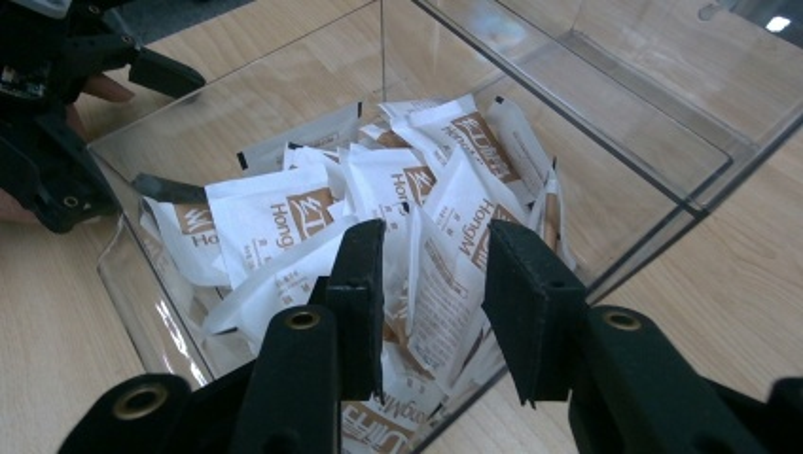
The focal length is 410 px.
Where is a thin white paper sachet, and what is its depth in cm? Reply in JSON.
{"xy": [269, 207], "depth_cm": 16.8}
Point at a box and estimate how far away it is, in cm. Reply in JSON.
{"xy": [654, 86], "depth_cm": 29.5}
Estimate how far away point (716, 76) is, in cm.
28.4
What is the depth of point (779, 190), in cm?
25.2
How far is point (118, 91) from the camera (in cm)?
25.6
